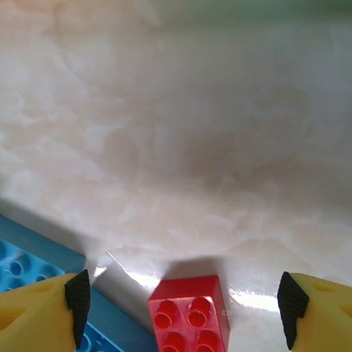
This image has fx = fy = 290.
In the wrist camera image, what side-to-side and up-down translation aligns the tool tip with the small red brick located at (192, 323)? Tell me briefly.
0.4 cm right and 3.9 cm down, then it's aligned.

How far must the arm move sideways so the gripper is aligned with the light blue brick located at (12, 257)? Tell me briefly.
Close to 8.8 cm left.

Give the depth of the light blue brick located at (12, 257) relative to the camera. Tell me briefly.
It's roughly 14.8 cm from the lens.

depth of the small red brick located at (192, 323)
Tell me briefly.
The small red brick located at (192, 323) sits about 12.5 cm away.

